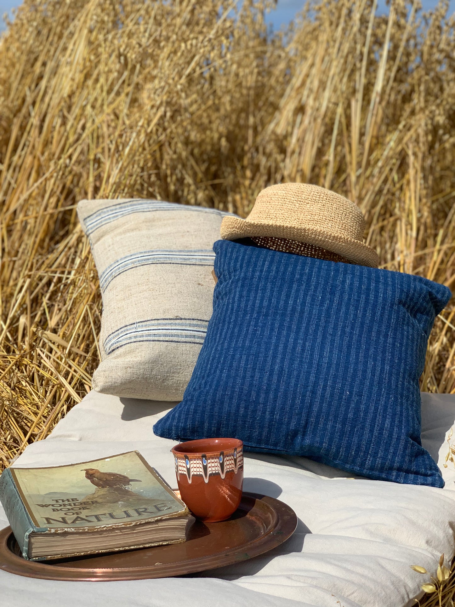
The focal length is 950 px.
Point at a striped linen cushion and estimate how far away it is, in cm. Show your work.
Pixel: (150, 292)
Edge pixels: (148, 398), (152, 201)
Apparent size = sqrt((152 - 148)^2 + (398 - 201)^2) = 197 px
Physical size: about 39.7 cm
Distance from the camera = focal length * physical size / apparent size = 950 * 39.7 / 197 = 191.4 cm
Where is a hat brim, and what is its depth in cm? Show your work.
Pixel: (302, 236)
Edge pixels: (222, 223), (377, 255)
Apparent size = sqrt((377 - 222)^2 + (255 - 223)^2) = 158 px
Physical size: about 30.8 cm
Distance from the camera = focal length * physical size / apparent size = 950 * 30.8 / 158 = 185.2 cm
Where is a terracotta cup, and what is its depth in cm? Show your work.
Pixel: (210, 476)
Edge pixels: (206, 438), (215, 521)
Apparent size = sqrt((215 - 206)^2 + (521 - 438)^2) = 83 px
Physical size: about 12.4 cm
Distance from the camera = focal length * physical size / apparent size = 950 * 12.4 / 83 = 141.9 cm
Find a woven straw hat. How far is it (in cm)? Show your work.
Pixel: (306, 221)
Edge pixels: (223, 217), (363, 232)
Apparent size = sqrt((363 - 223)^2 + (232 - 217)^2) = 141 px
Physical size: about 27.6 cm
Distance from the camera = focal length * physical size / apparent size = 950 * 27.6 / 141 = 186.0 cm
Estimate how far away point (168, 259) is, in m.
1.954
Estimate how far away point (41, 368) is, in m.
2.099
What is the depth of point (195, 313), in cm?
187.8
